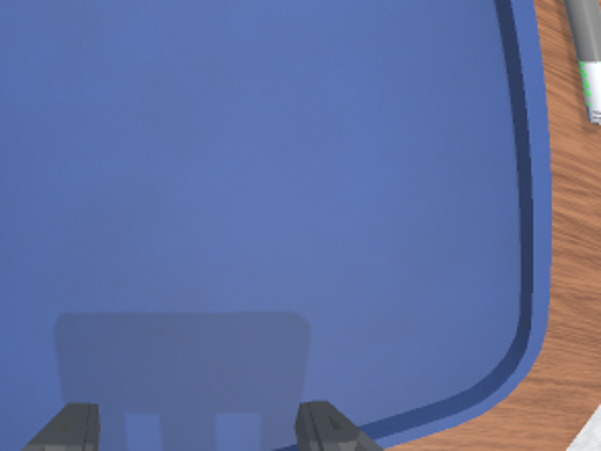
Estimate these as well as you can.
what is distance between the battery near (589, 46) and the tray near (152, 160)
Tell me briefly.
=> About 12.7 cm.
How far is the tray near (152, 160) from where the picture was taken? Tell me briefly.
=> The tray near (152, 160) sits about 13.9 cm away.
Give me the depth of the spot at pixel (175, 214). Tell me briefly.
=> Roughly 14.7 cm from the viewpoint.
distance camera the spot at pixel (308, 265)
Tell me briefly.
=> Looks like 16.2 cm.
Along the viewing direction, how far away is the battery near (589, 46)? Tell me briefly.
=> The depth is 14.2 cm.
